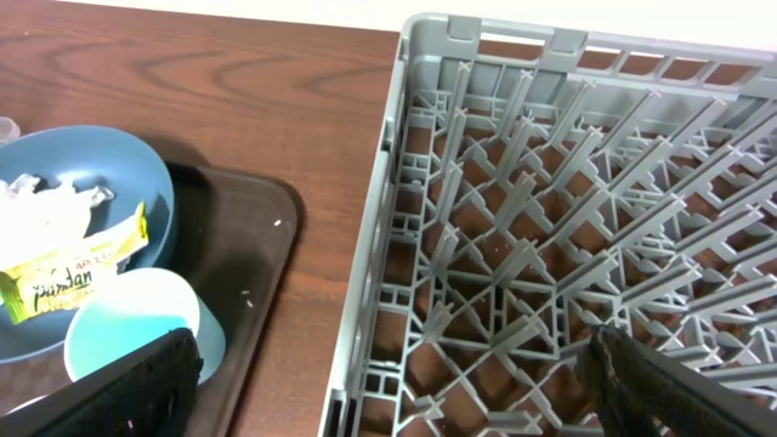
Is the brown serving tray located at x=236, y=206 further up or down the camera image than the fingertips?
Up
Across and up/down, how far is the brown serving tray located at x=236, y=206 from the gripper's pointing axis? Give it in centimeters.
Left 14.2 centimeters and down 7.4 centimeters
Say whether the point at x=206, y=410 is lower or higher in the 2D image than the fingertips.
Lower
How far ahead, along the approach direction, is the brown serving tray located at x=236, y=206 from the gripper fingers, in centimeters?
26.8 centimeters
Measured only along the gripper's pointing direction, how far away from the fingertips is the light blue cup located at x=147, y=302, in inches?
5.6 inches
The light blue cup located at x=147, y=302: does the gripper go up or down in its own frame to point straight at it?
Down
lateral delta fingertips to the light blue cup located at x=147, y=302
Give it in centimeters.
Left 16.1 centimeters
